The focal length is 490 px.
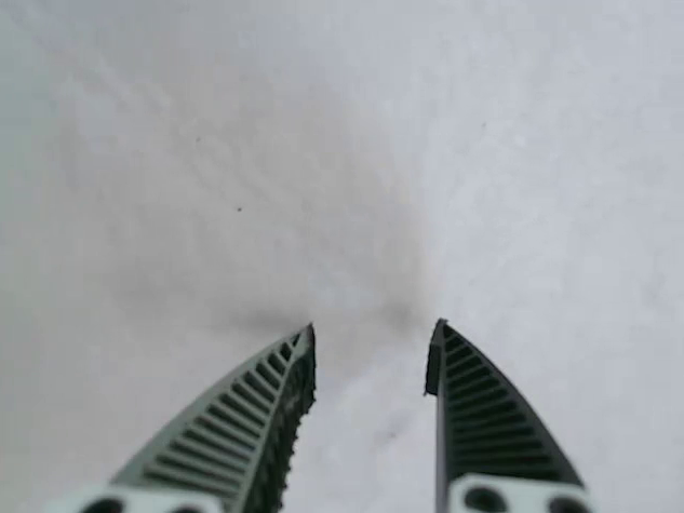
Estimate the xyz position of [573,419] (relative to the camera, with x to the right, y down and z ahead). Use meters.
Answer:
(0.070, 0.049, 0.148)

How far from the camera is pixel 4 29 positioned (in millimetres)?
126

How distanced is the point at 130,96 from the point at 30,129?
28 millimetres

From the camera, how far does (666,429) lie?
0.15 meters

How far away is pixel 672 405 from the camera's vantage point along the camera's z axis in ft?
0.49

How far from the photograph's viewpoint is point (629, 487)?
153mm

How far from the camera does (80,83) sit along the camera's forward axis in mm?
129

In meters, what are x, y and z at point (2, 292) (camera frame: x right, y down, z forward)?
(-0.094, 0.010, 0.136)

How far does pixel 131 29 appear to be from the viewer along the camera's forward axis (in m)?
0.13

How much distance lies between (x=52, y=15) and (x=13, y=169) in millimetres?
41

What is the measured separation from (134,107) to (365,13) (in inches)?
2.61

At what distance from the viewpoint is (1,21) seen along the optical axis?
12.5cm

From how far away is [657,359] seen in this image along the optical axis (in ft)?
0.48

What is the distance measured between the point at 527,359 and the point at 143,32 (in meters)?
0.14

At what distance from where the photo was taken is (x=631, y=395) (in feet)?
0.49

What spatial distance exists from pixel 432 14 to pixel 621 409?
0.420 ft

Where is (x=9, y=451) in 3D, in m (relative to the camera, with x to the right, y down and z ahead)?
(-0.098, 0.058, 0.144)
